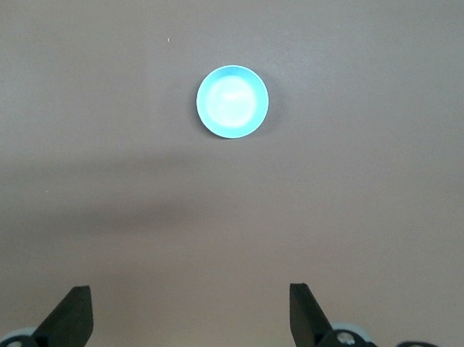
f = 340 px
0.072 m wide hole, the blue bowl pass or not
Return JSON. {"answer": false}
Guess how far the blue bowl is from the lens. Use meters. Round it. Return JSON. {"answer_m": 0.59}
